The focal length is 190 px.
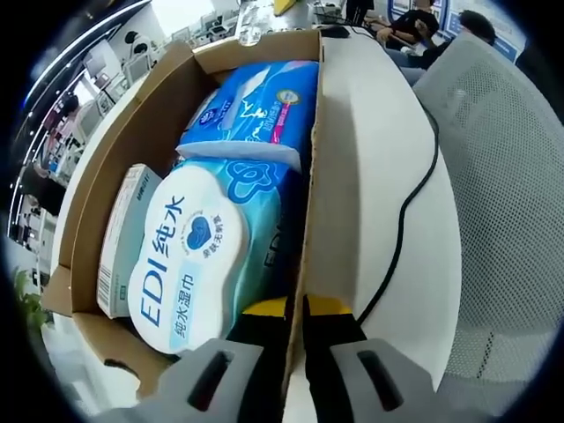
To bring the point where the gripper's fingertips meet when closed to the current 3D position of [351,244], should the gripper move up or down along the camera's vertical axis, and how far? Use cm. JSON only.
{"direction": "up", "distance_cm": 2.9}

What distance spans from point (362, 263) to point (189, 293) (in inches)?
4.33

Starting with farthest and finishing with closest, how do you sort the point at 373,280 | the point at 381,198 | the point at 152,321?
the point at 381,198 > the point at 373,280 > the point at 152,321

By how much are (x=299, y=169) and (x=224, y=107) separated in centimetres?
8.1

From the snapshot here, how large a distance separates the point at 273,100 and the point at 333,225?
3.94 inches

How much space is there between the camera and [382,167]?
5.80 inches

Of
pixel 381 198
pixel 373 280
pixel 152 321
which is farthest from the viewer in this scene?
pixel 381 198

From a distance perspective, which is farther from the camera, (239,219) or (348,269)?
(348,269)

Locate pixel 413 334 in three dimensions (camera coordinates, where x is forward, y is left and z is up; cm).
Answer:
(9.6, -9.2, -9.0)

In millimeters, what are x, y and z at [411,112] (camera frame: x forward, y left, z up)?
(171, -148, 128)

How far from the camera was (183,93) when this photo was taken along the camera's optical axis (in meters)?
0.15

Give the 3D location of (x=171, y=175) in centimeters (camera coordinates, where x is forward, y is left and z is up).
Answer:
(9.3, 7.2, 2.4)

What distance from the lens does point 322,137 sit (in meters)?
0.17

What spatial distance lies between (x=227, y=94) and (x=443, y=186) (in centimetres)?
21.5

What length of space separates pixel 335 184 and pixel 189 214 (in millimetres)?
110

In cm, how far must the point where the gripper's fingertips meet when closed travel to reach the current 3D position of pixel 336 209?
6.8

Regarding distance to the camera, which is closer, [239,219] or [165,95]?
[239,219]

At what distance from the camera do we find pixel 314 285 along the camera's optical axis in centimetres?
12.2

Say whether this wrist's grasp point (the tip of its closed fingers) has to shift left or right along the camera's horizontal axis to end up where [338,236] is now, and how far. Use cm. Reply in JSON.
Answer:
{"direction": "right", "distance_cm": 3.7}

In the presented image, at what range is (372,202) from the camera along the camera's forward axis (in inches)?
5.42

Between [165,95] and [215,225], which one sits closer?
[215,225]

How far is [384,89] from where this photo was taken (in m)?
0.19

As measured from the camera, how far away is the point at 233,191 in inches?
3.73

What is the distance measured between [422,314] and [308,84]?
0.20 meters

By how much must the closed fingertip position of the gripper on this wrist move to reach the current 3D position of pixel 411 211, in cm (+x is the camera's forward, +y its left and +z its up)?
(0.6, -10.0, 5.3)

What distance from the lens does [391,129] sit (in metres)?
0.16

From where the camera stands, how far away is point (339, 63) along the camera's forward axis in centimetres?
22.7
